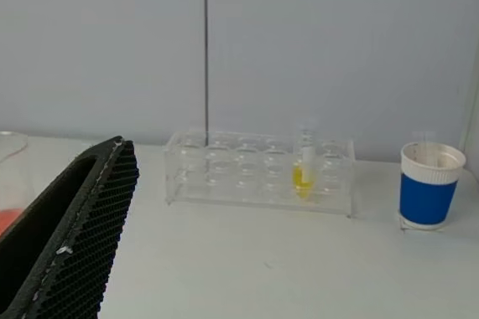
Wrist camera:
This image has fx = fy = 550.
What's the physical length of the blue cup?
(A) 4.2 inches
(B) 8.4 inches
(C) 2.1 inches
(A) 4.2 inches
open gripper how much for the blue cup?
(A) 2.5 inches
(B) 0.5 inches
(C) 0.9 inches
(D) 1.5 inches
(A) 2.5 inches
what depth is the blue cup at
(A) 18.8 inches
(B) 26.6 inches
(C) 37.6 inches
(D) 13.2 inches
(B) 26.6 inches
